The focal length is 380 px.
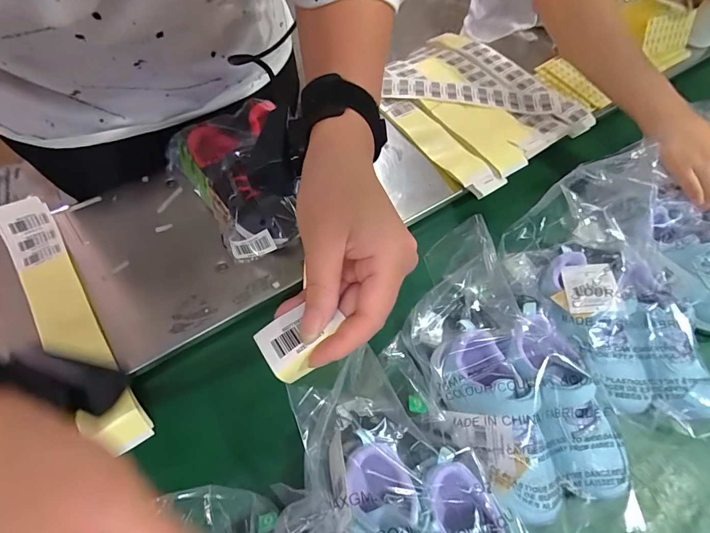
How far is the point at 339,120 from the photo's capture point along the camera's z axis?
0.804 feet

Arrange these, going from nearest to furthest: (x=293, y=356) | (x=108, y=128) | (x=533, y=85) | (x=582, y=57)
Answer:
1. (x=293, y=356)
2. (x=108, y=128)
3. (x=582, y=57)
4. (x=533, y=85)

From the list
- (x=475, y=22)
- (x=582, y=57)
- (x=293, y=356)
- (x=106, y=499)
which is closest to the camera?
(x=106, y=499)

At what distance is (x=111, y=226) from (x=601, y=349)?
1.873 ft

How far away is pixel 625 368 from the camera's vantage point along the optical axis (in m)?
0.375

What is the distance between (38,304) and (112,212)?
0.447 ft

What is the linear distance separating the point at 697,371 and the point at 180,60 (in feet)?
2.002

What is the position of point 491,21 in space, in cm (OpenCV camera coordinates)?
(26.5, -47.4, 76.4)

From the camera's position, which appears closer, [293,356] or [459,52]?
[293,356]

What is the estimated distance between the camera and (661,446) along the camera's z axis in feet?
1.289

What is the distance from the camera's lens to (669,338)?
39.8 cm

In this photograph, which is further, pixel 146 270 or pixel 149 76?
pixel 146 270

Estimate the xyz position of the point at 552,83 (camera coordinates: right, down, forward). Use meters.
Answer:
(0.333, -0.307, 0.661)

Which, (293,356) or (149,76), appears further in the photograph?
(149,76)

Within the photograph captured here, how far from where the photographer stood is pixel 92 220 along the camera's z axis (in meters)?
0.472

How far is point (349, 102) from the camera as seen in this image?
251 mm

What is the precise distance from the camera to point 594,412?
1.183 feet

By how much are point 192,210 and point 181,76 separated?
15.9 centimetres

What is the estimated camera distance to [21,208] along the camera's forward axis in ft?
1.479

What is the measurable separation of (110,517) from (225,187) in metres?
0.339

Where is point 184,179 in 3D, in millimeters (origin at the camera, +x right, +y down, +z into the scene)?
(-220, -111, 502)

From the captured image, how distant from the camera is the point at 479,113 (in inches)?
23.30

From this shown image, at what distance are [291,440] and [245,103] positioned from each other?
39.6cm
